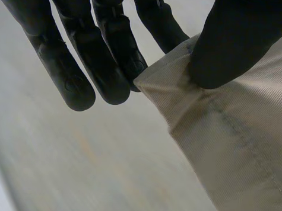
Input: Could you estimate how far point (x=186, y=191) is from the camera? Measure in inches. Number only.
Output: 20.8
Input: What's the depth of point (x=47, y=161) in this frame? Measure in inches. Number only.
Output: 22.8
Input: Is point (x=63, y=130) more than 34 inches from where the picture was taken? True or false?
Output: False
